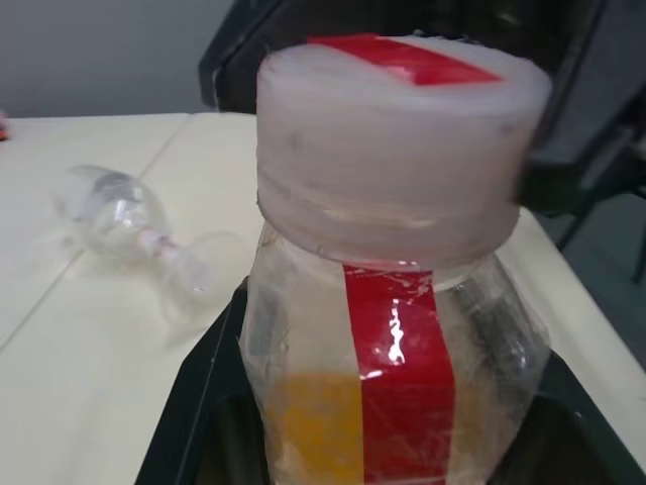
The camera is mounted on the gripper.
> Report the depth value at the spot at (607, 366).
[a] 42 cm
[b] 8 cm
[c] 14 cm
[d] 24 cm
d
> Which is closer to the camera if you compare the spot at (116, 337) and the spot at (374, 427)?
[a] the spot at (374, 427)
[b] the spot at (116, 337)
a
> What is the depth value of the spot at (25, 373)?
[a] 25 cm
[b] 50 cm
a
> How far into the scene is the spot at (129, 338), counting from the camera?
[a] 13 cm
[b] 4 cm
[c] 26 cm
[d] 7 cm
c
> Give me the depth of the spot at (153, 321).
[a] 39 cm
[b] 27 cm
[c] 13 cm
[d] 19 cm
b
